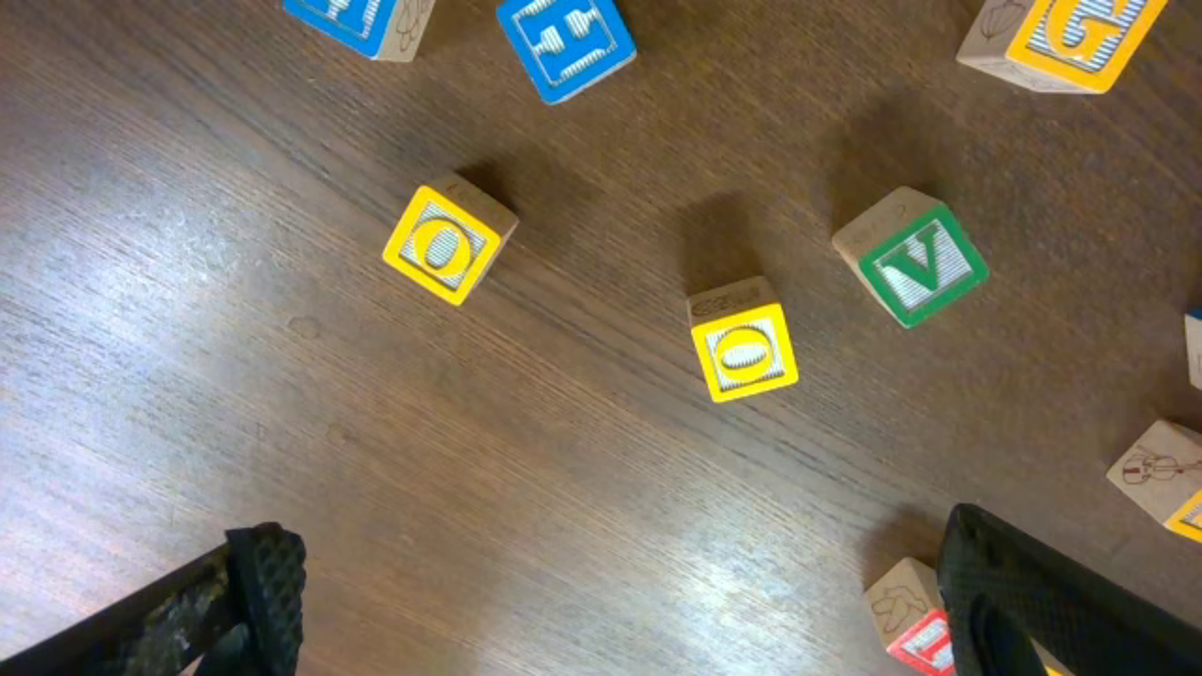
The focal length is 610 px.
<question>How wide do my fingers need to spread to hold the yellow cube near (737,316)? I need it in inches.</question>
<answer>1.2 inches</answer>
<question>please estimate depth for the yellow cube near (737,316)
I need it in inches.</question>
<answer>7.8 inches</answer>
